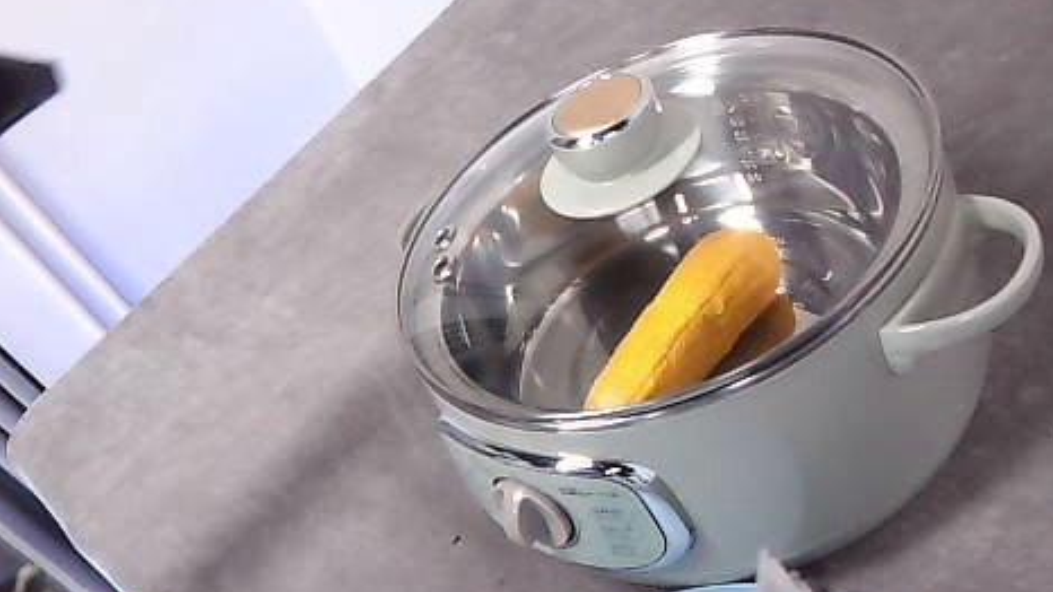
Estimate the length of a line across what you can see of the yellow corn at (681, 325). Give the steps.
Actual span ≈ 4.2 cm
Opposite edges: (653, 299), (719, 360)
Span in pixels = sqrt((719 - 653)^2 + (360 - 299)^2) = 90 px
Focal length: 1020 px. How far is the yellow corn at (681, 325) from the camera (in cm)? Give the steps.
Depth = focal length * actual span / span in pixels = 1020 * 4.2 / 90 = 47.6 cm
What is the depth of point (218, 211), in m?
1.69
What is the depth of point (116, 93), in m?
1.52
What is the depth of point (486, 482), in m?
0.45
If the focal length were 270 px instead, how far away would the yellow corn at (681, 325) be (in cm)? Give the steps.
Depth = focal length * actual span / span in pixels = 270 * 4.2 / 90 = 12.6 cm
